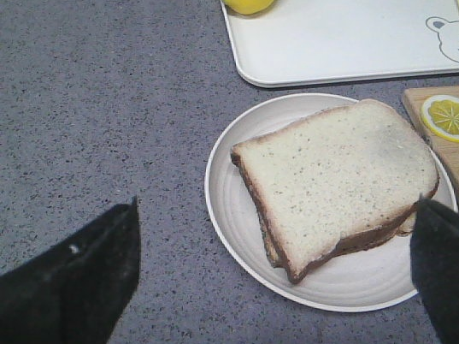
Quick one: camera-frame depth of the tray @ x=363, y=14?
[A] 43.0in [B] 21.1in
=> B
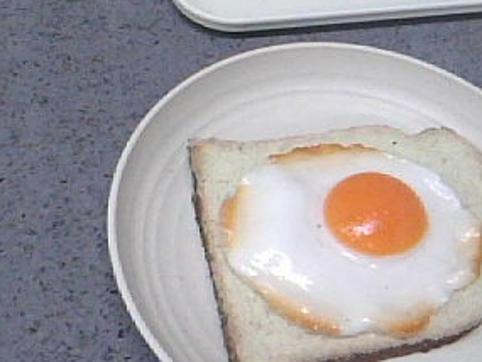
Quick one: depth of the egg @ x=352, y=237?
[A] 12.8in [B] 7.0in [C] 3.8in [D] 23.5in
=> A
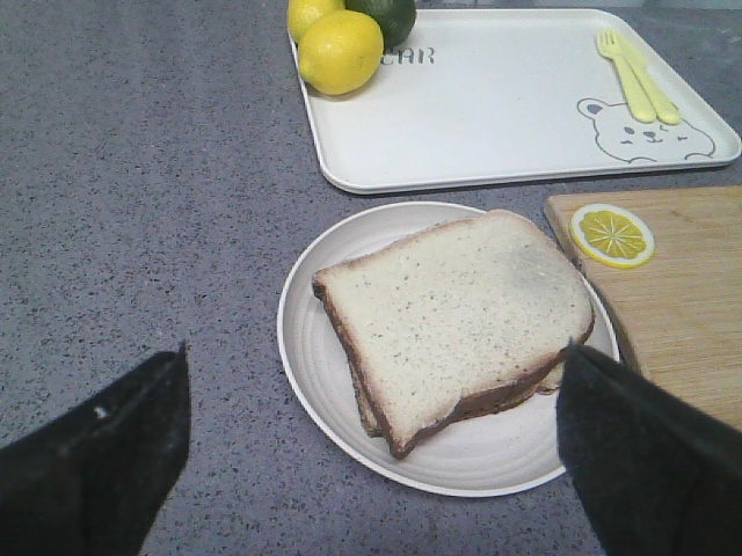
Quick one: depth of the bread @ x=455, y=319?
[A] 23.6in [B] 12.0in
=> B
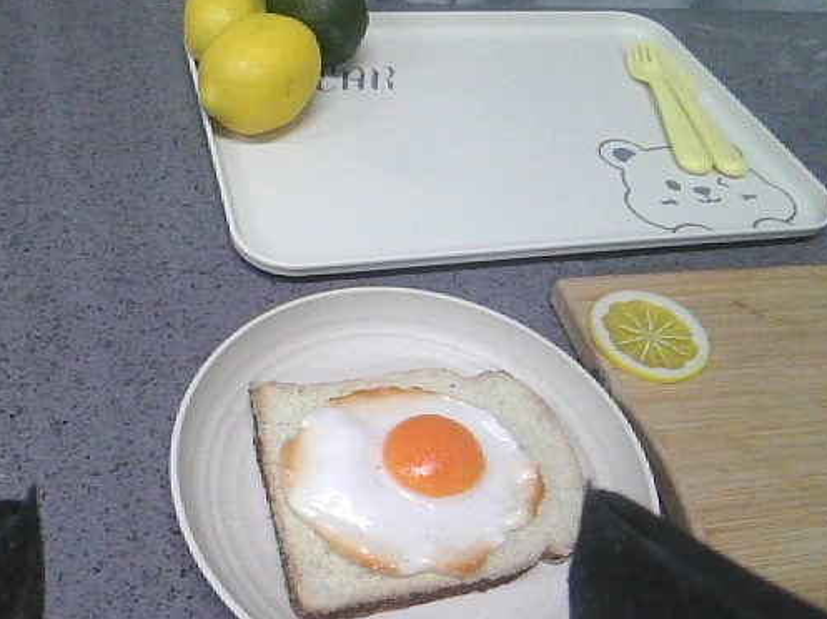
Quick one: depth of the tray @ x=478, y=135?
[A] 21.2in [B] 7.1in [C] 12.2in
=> A
